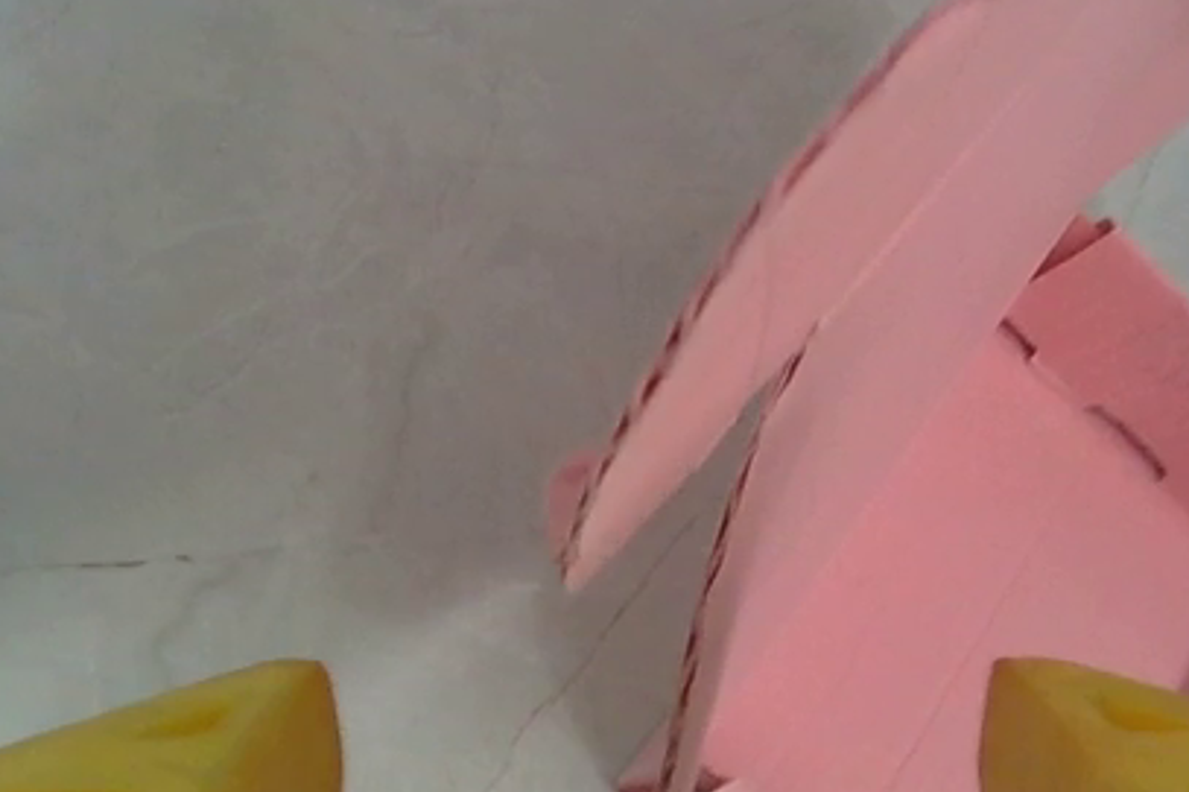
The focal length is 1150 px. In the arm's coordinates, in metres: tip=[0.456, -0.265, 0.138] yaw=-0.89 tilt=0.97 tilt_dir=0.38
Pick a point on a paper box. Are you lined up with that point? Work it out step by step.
Paper box: pixel (1012, 460)
Spot straight below the gripper: (381, 790)
Gap right in the picture ~ 0.139 m
Gap up in the picture ~ 0.071 m
Picture right, in the arm's axes = (cos(yaw), sin(yaw)) = (cos(-0.89), sin(-0.89)) = (0.629, -0.777)
Picture up, in the arm's axes = (-sin(yaw), cos(yaw)) = (0.777, 0.629)
Move = gap right * picture right + gap up * picture up = 0.139 * (0.629, -0.777) + 0.071 * (0.777, 0.629) = (0.143, -0.063) m
Target = tip + move = (0.456, -0.265) + (0.143, -0.063) = (0.599, -0.328) m
Length of the move = sqrt(0.143**2 + (-0.063)**2) = 0.156 m
Lined up (within 0.02 m)? 0.156 >= 0.02, so no
